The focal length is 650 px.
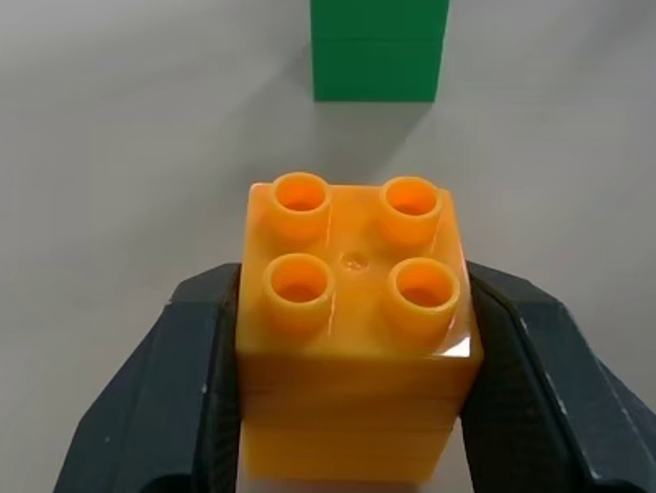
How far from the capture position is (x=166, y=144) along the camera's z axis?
157mm

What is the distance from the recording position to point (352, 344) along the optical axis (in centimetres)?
7.9

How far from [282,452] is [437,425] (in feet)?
0.08

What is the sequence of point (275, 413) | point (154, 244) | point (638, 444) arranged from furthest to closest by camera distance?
point (154, 244), point (275, 413), point (638, 444)

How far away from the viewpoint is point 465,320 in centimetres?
8.3

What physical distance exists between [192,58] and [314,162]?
0.178ft

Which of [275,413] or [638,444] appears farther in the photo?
[275,413]

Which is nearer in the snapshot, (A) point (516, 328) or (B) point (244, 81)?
(A) point (516, 328)

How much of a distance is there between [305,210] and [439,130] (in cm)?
7.1

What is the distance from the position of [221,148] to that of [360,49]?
0.04m

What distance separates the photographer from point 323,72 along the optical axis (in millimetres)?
159

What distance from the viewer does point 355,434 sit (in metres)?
0.10

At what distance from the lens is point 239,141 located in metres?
0.16

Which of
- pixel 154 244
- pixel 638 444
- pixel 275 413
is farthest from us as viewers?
pixel 154 244

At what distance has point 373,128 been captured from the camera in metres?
0.16

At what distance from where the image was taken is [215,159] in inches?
6.01

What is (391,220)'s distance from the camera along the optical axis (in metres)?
0.09

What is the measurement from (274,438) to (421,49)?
0.10 meters

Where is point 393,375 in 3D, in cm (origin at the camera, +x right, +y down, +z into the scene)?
(0.8, 1.6, 8.1)

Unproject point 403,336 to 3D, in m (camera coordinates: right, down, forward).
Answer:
(0.009, 0.011, 0.080)

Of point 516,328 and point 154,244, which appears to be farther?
point 154,244

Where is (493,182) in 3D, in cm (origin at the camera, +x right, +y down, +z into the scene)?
(3.6, -1.4, 14.1)

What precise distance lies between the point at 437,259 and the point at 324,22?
82 millimetres
